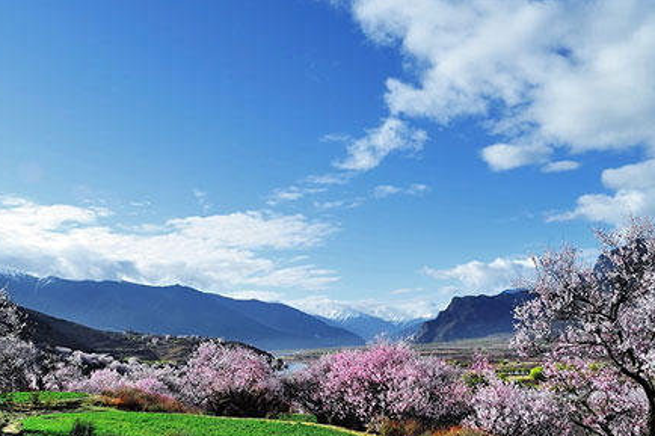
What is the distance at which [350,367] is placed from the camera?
102ft

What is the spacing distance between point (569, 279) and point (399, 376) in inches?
510

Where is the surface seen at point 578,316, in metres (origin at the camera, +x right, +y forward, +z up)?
(9.15, 18.96, -3.64)

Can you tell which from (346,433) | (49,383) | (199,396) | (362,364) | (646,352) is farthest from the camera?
(49,383)

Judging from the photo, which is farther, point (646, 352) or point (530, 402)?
point (530, 402)

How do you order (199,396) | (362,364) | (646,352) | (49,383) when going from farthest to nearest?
(49,383)
(199,396)
(362,364)
(646,352)

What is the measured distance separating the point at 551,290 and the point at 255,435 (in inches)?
537

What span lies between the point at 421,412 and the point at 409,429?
11.7 ft

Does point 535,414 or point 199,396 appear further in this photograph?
point 199,396

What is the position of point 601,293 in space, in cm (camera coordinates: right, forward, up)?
(983, 1879, -277)

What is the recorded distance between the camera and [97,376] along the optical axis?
160 feet

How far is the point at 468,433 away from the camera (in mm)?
23009

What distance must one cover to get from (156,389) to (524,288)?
3514cm

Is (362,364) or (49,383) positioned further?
(49,383)

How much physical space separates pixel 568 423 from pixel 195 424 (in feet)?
59.1

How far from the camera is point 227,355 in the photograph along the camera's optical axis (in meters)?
36.4

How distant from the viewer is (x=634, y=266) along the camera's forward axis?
1877cm

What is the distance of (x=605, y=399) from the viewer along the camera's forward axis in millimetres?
21509

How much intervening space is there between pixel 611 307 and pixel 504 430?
10.9m

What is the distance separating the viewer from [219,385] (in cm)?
3443

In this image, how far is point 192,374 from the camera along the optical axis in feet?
128

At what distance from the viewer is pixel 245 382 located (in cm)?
3435

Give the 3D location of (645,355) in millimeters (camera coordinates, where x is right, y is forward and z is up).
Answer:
(10268, 16927, -4508)
